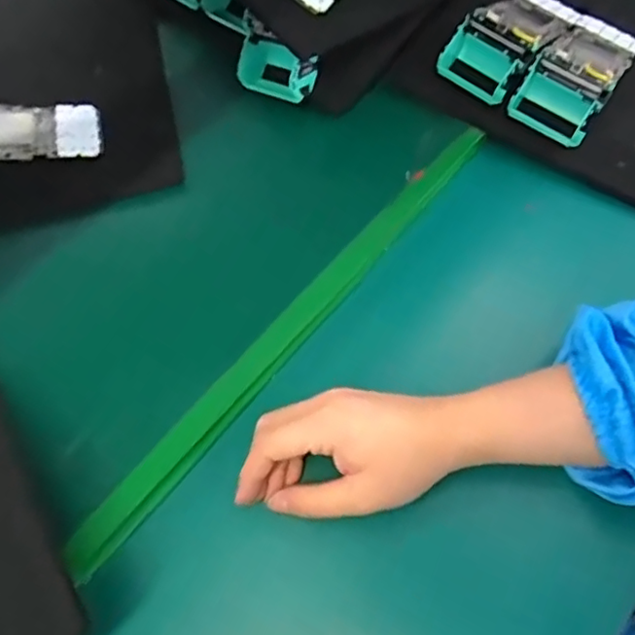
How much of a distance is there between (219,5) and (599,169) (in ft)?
1.337

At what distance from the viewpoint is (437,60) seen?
53.4 centimetres

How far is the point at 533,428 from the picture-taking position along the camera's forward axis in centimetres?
38.1

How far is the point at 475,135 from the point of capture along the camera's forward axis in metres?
0.533

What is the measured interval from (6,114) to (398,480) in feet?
1.512

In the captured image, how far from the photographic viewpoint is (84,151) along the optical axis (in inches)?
21.61

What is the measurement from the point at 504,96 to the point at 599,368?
26.9 cm

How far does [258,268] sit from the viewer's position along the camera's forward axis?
21.62 inches

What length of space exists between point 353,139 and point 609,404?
33.7 centimetres

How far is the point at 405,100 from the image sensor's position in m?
0.543

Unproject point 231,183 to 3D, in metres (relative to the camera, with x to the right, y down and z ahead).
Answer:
(-0.077, -0.127, 0.560)

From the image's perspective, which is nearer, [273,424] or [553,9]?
[273,424]

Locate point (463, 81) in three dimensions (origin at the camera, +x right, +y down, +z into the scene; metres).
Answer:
(0.138, -0.222, 0.537)

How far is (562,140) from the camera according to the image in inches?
19.99

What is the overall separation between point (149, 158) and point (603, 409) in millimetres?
438

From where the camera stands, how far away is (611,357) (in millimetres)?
368

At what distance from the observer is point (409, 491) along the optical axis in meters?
0.383

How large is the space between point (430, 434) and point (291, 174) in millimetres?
295

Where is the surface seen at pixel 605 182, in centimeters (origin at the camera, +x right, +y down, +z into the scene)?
(24.9, -11.7, 49.0)
